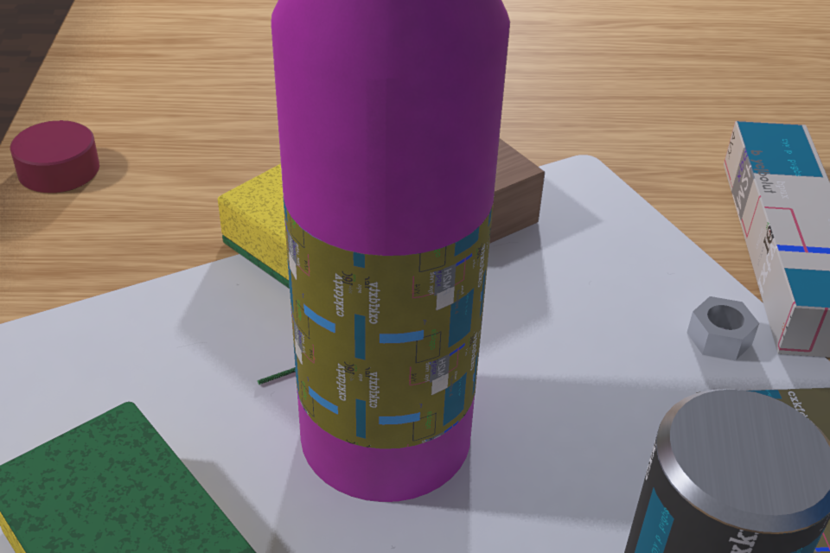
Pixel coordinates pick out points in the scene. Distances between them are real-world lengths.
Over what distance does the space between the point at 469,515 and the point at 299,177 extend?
196 millimetres

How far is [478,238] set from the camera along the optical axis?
1.356 feet

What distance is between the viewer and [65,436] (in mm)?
468

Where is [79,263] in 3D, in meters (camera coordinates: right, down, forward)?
(-0.205, -0.008, 0.624)

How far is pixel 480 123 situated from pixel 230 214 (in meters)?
0.280

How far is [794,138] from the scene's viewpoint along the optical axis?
683 millimetres

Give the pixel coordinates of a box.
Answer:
(785, 229)

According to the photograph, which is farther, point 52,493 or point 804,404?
point 804,404

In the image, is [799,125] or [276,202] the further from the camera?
[799,125]

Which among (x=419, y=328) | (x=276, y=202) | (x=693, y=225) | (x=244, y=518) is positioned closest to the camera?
(x=419, y=328)

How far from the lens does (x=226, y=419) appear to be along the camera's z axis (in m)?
0.531

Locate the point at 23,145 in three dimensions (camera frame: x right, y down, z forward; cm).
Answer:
(-25.9, -8.7, 67.7)

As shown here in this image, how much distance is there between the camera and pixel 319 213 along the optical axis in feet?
1.283

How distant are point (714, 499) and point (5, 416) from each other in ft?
1.189

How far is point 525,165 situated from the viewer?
644 millimetres

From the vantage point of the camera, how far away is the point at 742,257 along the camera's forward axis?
64.7 centimetres

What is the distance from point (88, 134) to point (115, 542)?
0.348 m

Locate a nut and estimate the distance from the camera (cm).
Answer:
(727, 319), 58.9 cm

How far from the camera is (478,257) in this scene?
1.382ft
